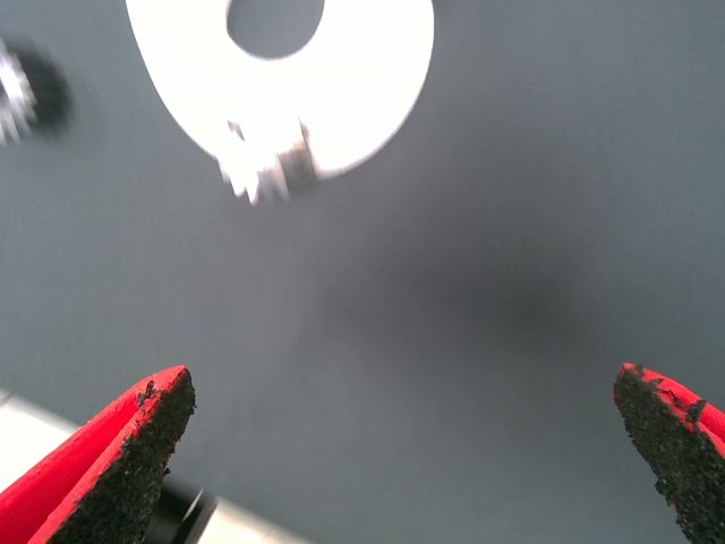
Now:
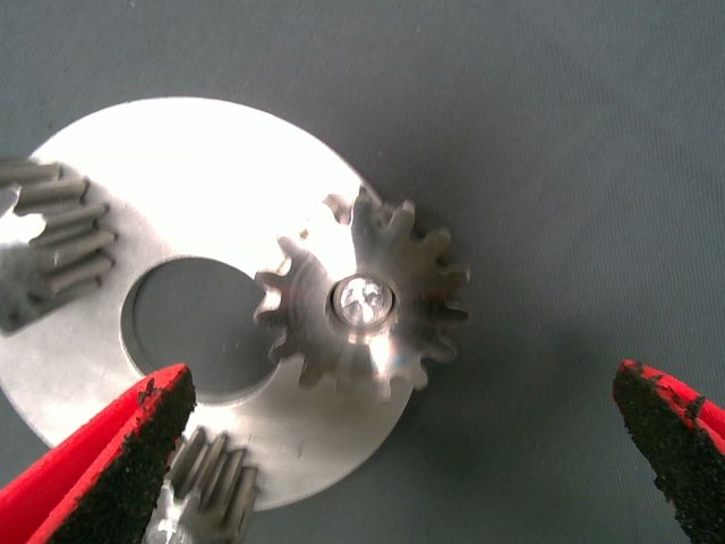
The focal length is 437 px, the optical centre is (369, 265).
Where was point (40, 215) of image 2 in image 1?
out of view
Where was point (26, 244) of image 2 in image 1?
out of view
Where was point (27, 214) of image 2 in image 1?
out of view
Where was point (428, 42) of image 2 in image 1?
out of view
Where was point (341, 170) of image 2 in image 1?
out of view
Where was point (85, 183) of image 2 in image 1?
out of view
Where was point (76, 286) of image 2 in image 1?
out of view
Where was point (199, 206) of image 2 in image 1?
out of view
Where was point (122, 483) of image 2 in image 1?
on the gripper
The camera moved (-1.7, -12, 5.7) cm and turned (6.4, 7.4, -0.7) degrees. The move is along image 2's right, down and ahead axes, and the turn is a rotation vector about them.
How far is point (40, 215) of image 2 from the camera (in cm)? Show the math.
Match in image 1: out of view, so can't triangulate
Depth by eye: about 10.2 cm
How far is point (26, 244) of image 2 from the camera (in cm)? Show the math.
Match in image 1: out of view, so can't triangulate
Depth by eye: about 10.0 cm
